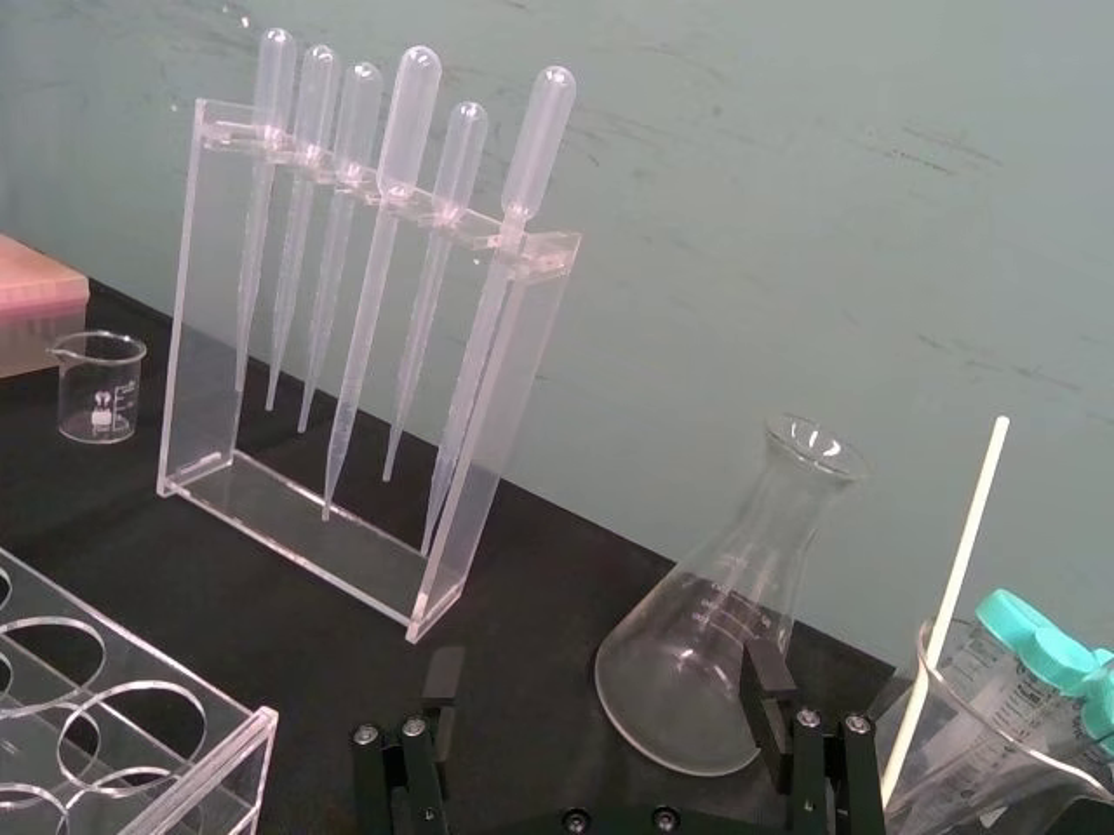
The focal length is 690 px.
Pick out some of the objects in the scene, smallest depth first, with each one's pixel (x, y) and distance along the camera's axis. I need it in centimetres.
- clear plastic pipette: [554, 93]; 22.7 cm
- small glass beaker: [961, 768]; 22.8 cm
- clear plastic pipette: [418, 77]; 23.2 cm
- clear plastic pipette: [467, 126]; 23.3 cm
- clear plastic pipette: [362, 87]; 24.5 cm
- clear plastic pipette: [319, 73]; 25.6 cm
- clear plastic pipette: [277, 49]; 25.9 cm
- glass Erlenmeyer flask: [667, 677]; 29.0 cm
- small glass beaker: [100, 371]; 34.0 cm
- clear acrylic pipette stand: [201, 463]; 35.2 cm
- pink pipette tip box: [32, 282]; 37.1 cm

